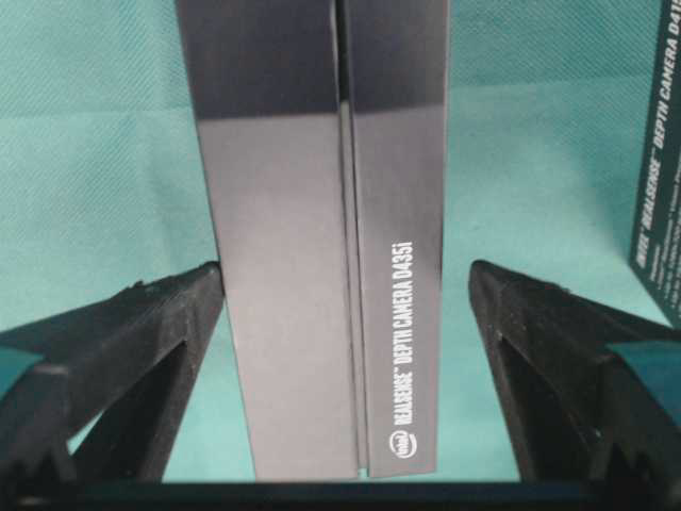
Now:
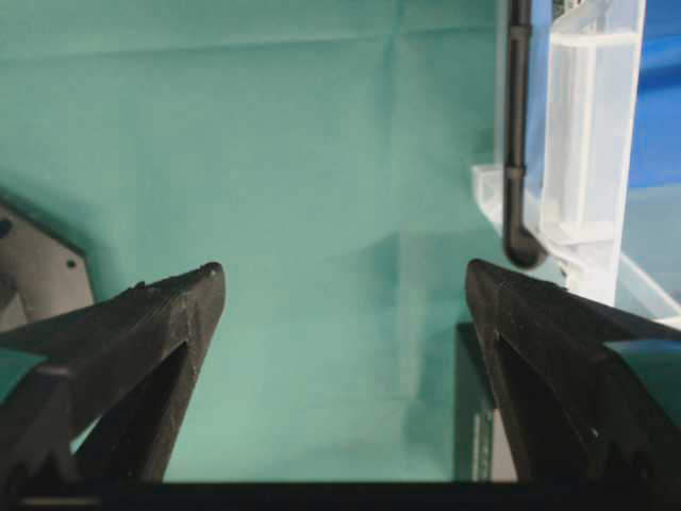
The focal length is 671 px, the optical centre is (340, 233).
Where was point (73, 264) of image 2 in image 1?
out of view
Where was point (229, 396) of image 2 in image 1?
out of view
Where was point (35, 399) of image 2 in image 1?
on the gripper
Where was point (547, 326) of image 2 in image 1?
on the gripper
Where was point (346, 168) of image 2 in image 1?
out of view
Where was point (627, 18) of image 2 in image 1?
out of view
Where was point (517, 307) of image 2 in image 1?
on the gripper
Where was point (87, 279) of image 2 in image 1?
out of view
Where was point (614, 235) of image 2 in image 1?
out of view
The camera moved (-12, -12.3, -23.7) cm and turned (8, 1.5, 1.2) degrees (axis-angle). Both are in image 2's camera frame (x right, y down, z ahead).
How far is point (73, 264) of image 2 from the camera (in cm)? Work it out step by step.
Match in image 1: out of view, so can't triangulate
Depth by eye ≈ 38.2 cm
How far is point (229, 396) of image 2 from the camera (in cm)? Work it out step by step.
Match in image 1: out of view, so can't triangulate
Depth by eye ≈ 44.5 cm
